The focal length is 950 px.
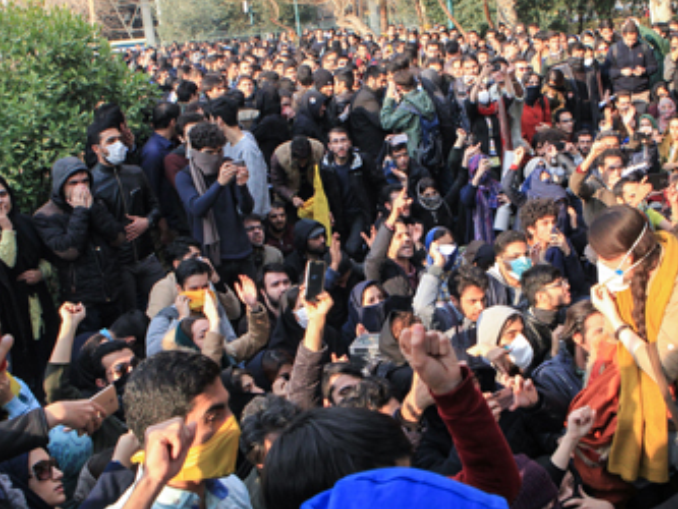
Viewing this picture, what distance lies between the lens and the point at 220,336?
4913 millimetres

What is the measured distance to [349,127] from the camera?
957 cm

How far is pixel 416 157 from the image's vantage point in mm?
9184

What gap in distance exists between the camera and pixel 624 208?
3.50 metres

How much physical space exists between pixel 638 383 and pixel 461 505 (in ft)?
7.12

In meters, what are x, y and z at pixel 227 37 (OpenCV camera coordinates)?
(-5.06, -9.87, 43.88)

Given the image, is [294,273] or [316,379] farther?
[294,273]

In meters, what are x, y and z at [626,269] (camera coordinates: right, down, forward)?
(1.08, 0.06, 3.53)

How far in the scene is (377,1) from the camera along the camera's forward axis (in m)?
29.6

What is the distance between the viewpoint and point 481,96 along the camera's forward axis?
970 cm

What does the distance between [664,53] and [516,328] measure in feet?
32.8

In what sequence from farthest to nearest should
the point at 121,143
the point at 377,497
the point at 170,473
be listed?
1. the point at 121,143
2. the point at 170,473
3. the point at 377,497

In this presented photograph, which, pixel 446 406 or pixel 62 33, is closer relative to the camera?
pixel 446 406

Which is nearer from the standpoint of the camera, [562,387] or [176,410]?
[176,410]

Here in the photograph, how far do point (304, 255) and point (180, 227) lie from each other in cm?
101

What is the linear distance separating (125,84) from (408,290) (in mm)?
3231

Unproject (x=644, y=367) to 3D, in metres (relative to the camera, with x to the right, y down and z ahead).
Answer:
(1.09, 0.40, 3.34)

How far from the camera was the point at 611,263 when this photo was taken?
11.7ft

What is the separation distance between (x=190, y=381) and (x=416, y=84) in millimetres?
7165

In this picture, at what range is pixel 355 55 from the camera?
63.3 feet

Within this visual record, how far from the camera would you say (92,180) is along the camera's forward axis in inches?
260

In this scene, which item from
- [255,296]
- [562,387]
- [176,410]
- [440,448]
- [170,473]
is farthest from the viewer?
[255,296]

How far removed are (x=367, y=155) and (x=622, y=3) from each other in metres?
20.9
